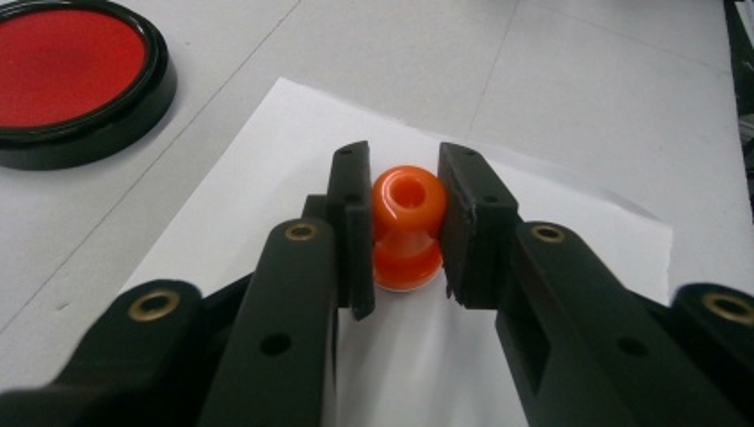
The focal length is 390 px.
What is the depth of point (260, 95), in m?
0.144
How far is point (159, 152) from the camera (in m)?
0.127
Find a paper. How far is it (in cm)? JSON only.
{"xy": [422, 369], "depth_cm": 10.3}
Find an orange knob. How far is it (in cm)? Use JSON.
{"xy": [409, 201], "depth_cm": 10.0}
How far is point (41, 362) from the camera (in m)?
0.094
